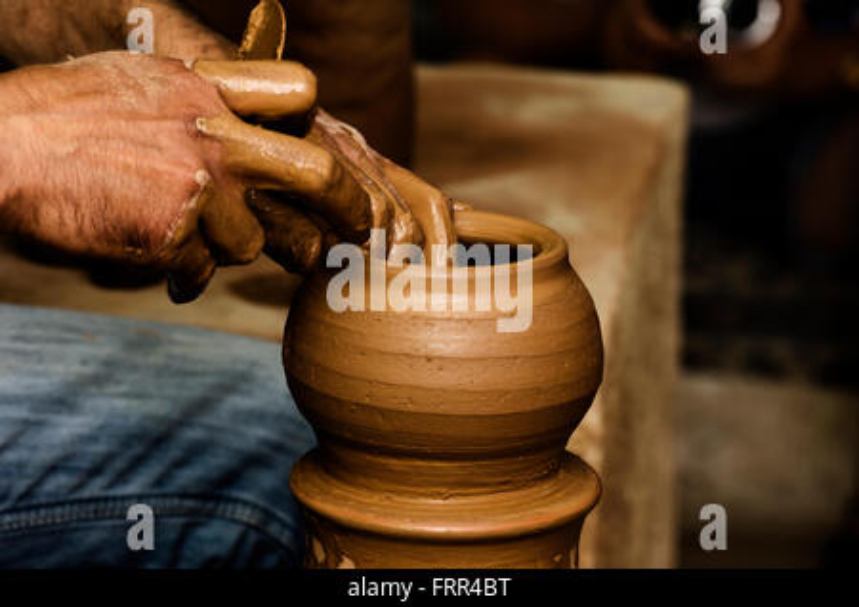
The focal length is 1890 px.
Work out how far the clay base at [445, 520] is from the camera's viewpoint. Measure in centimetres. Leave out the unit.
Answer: 80.5
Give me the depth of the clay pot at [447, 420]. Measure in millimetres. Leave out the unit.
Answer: 795
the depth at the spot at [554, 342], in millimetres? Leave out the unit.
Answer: 804
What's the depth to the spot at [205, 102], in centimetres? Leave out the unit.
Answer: 77.4
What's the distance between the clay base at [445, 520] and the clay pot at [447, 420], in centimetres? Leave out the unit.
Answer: 4.4
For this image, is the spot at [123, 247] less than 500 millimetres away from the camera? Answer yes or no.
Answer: no
